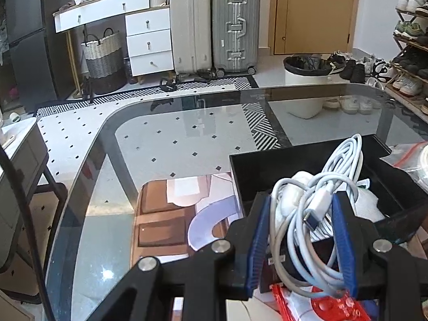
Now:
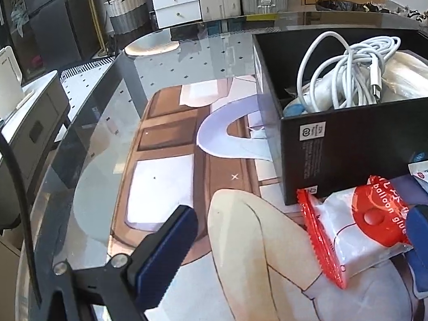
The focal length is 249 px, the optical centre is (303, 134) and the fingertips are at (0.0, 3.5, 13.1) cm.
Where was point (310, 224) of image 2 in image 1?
[281, 309]
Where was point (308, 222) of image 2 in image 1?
[281, 308]
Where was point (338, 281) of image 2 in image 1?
out of view
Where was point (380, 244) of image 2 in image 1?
out of view
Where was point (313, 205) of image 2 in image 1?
[283, 297]
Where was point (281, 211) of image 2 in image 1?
[261, 301]
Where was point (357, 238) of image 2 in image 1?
[313, 319]
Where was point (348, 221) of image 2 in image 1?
[308, 307]
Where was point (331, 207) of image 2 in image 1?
[295, 299]
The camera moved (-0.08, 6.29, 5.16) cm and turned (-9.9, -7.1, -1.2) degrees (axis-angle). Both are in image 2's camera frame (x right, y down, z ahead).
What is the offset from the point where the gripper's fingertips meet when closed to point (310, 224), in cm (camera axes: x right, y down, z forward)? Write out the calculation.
Match in image 1: (281, 309)
Lens distortion: too large to triangulate
Estimated depth ~ 13.5 cm
Right of the camera ~ 0.4 cm
Down from the camera ~ 5.1 cm
Offset = (right, down, depth) - fingertips = (0.4, 5.1, 13.5) - (0.0, 3.5, 13.1) = (0.4, 1.6, 0.4) cm
Would closing now pinch that exact spot? maybe
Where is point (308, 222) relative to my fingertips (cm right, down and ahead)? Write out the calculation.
Match in image 1: (281, 308)
Lens distortion: too large to triangulate
Estimated depth ~ 13.6 cm
Right of the camera ~ 0.3 cm
Down from the camera ~ 5.0 cm
Offset = (right, down, depth) - fingertips = (0.3, 5.0, 13.6) - (0.0, 3.5, 13.1) = (0.3, 1.5, 0.5) cm
Would closing now pinch that exact spot? maybe
